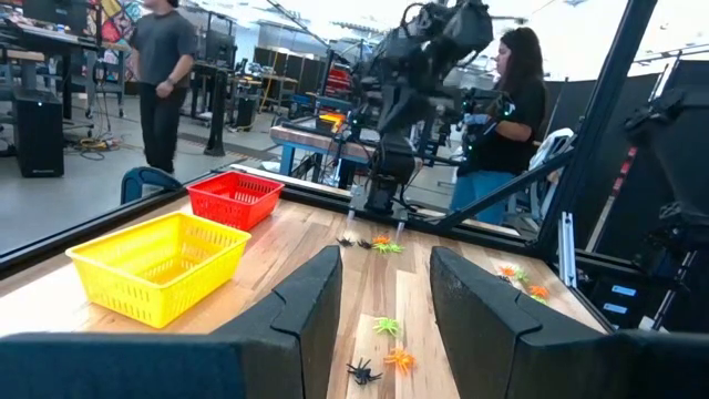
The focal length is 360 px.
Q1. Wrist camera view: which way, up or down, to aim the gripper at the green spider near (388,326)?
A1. down

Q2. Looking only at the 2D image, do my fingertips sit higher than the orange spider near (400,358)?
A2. yes

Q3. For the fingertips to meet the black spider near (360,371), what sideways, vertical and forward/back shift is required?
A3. left 7 millimetres, down 217 millimetres and forward 173 millimetres

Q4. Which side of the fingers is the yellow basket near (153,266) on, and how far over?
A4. left 255 millimetres

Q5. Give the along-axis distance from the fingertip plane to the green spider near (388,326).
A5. 252 millimetres

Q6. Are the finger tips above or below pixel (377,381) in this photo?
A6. above

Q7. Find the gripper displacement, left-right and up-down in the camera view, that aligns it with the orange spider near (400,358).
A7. right 35 millimetres and down 226 millimetres

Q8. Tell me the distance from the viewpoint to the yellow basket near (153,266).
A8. 428 millimetres

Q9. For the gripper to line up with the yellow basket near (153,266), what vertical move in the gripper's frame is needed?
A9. down 163 millimetres

